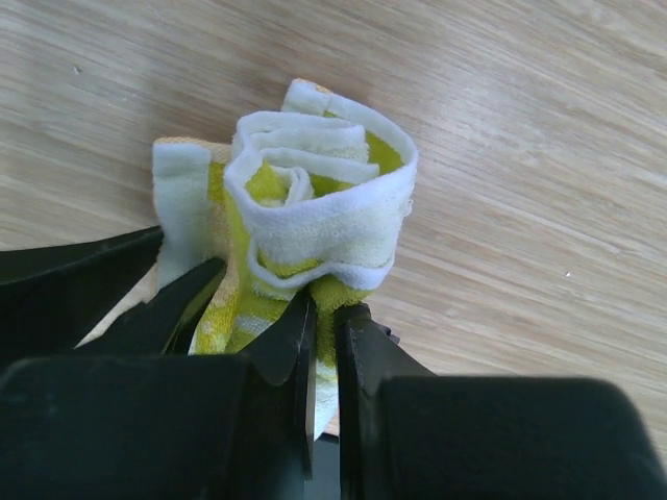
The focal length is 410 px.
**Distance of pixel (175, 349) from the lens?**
about 12.5 cm

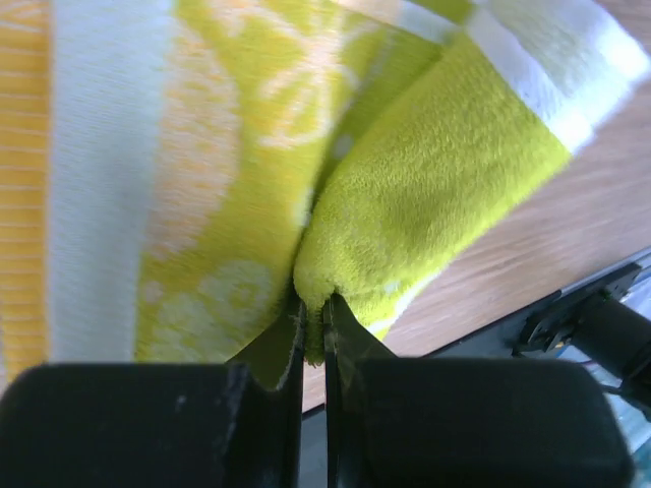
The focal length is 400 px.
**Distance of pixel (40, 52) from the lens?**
about 8.3 cm

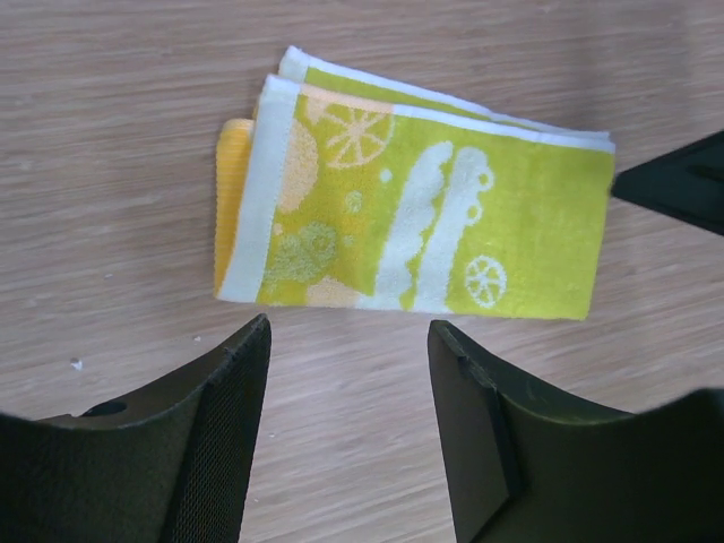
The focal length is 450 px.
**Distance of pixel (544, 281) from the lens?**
about 30.4 cm

